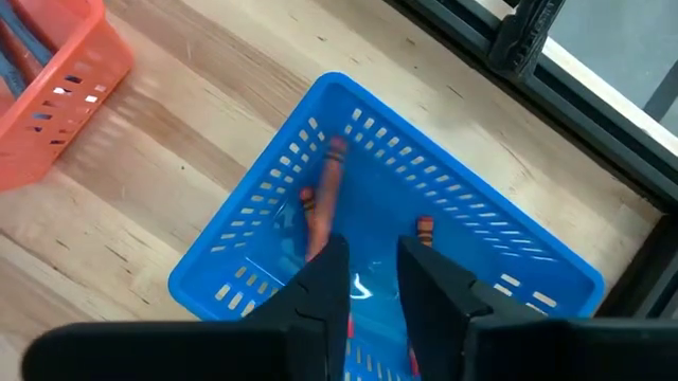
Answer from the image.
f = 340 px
Quick one: is the gripper right or left of the orange basket near (43, 120) in the frame?
A. left
B. right
Answer: B.
Left or right: which way does the blue basket near (406, 183) travel to reach the orange basket near (43, 120) in this shot?
A. right
B. left
Answer: B.
To be placed on the orange basket near (43, 120), does the blue basket near (406, 183) have to go down or up in the frame?
A. up
B. down
Answer: A.
